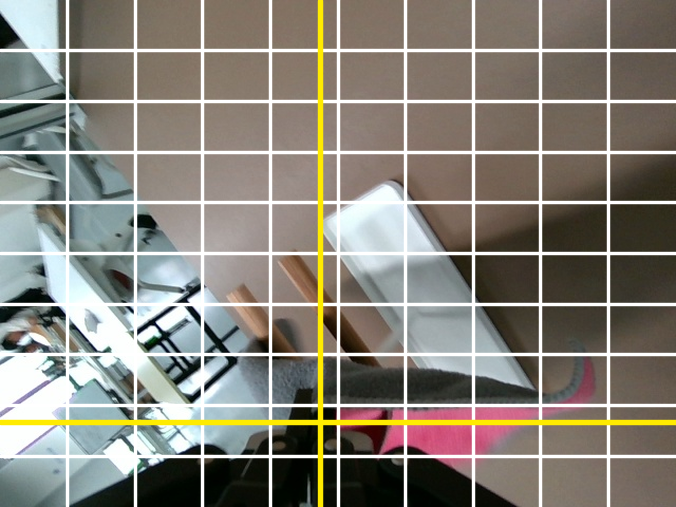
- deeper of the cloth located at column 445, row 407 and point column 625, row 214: point column 625, row 214
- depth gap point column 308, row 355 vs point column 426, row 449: 35.8 cm
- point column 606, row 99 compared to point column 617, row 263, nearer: point column 606, row 99
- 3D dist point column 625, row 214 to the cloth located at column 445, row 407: 15.1 cm
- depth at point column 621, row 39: 17.7 cm
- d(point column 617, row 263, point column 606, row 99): 9.3 cm
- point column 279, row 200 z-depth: 40.3 cm
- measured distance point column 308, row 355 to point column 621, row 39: 47.8 cm
